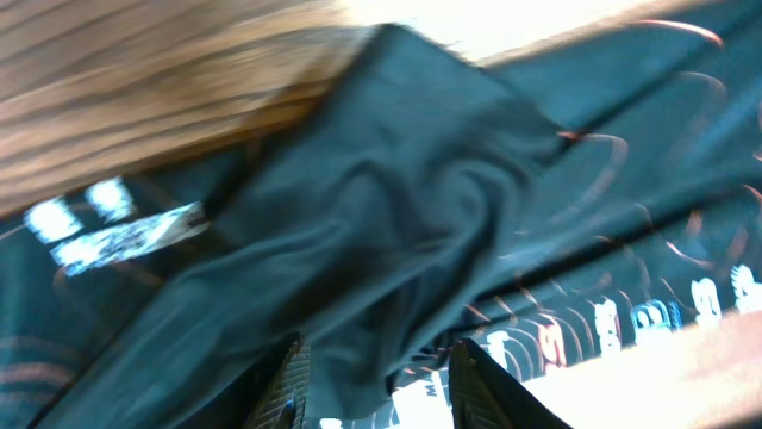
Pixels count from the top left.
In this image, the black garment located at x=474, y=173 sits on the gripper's right.
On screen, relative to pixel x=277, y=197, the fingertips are lower.
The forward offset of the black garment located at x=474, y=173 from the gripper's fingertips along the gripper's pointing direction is 67 millimetres.
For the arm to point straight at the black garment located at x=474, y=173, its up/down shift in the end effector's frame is 22 millimetres up.
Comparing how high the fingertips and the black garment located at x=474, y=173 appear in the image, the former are lower.
